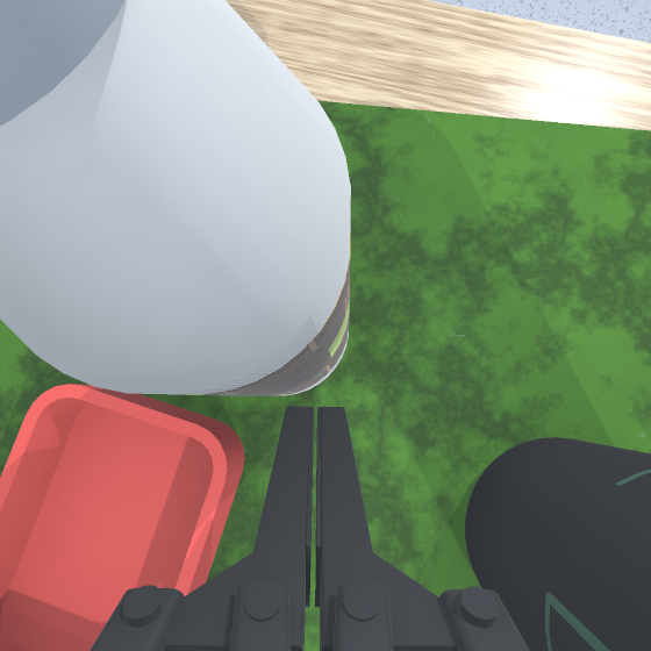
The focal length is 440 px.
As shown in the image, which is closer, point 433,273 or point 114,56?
point 114,56

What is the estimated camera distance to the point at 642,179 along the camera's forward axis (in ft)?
0.570

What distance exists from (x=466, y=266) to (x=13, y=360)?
18.5 centimetres

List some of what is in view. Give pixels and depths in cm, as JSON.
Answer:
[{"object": "bottle", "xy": [167, 201], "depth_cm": 3.4}, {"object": "tray", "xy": [106, 510], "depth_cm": 16.1}]

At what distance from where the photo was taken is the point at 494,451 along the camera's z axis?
0.160m

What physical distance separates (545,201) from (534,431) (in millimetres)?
90

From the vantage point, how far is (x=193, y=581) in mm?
137

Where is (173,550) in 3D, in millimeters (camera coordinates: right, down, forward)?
(-55, 81, 157)

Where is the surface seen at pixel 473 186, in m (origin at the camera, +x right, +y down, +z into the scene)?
(0.060, -0.056, 0.177)

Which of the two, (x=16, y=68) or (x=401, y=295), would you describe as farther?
(x=401, y=295)

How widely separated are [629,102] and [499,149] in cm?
5.8

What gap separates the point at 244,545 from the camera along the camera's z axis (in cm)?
15.9

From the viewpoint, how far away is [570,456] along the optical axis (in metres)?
0.122

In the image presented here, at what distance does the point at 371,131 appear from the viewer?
7.20 inches

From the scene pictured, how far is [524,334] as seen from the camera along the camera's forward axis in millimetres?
166

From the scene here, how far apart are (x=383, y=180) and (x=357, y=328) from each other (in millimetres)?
62

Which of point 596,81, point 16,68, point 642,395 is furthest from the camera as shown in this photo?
point 596,81

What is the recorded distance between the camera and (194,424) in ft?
0.468
